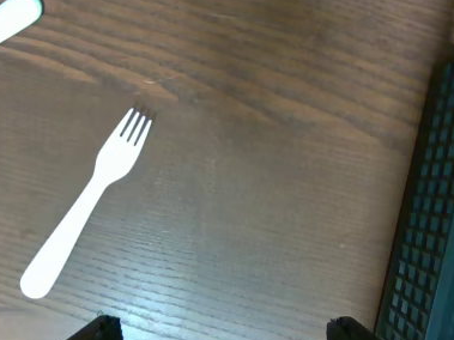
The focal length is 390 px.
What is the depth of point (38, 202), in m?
0.293
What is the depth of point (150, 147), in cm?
29.5
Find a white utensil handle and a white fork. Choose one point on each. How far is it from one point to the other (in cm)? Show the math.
White utensil handle: pixel (44, 268), depth ≈ 29.4 cm
White fork: pixel (119, 152), depth ≈ 29.1 cm
Difference in the image plane ≈ 10.5 cm
Depth difference = 29.4 − 29.1 = 0.3 cm
Total distance = √(difference in the image plane² + depth difference²) = √(10.5² + 0.3²) = 10.5 cm
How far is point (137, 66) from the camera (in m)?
0.292
